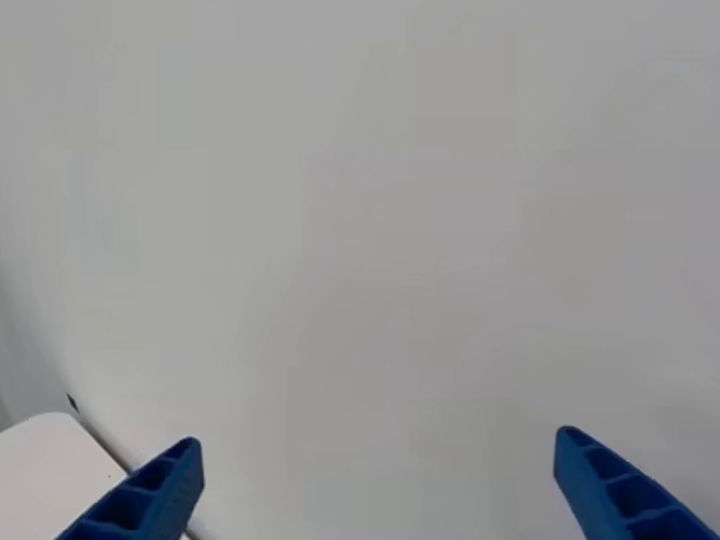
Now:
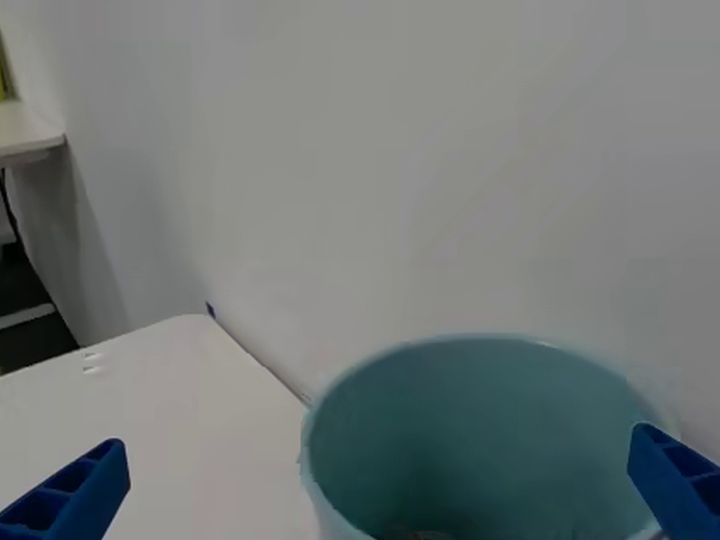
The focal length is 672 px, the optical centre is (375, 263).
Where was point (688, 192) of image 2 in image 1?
[646, 398]
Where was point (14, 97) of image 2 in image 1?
out of view
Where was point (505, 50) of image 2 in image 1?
[349, 153]
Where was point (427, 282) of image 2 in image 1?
[293, 434]
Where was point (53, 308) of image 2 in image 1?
out of view
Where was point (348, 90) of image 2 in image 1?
[163, 182]
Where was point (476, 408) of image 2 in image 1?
out of view
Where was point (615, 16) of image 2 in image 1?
[507, 121]
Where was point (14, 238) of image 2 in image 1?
out of view
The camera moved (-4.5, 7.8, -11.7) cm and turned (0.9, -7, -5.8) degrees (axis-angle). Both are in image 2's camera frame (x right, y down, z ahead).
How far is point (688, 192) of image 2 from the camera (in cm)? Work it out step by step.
Same point in image 1: (646, 398)
Lens distortion: small
With the camera's turn undone = (646, 398) rotated by (-0.9, 7, 5.8) degrees = (731, 450)
Disparity in y = 450 - 192 = 258 px
Pixels from centre = 450 - 263 = 187 px
Depth = (focal length × move down - pixels from centre × move ahead) / disparity = (672 × 7.8 - 187 × (-11.7)) / 258 = (5241.6 - (-2187.9)) / 258 = 7429.5 / 258 = 28.8 cm
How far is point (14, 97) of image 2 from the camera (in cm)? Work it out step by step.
Same point in image 1: out of view, so can't triangulate
Depth by eye ≈ 191.1 cm
